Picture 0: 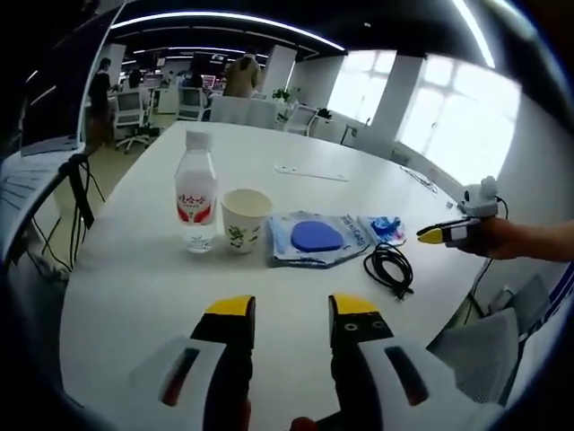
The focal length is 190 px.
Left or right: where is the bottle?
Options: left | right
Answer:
left
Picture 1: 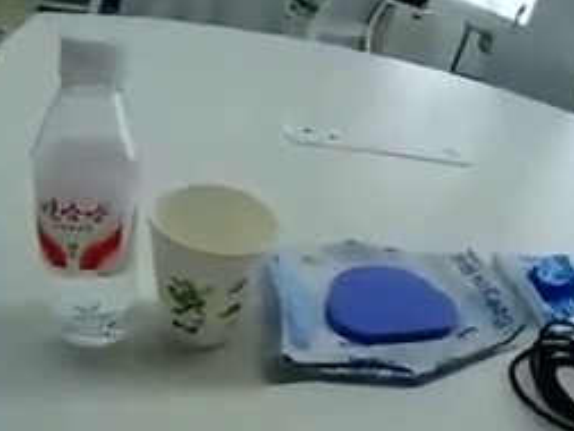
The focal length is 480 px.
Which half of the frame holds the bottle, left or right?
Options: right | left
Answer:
left
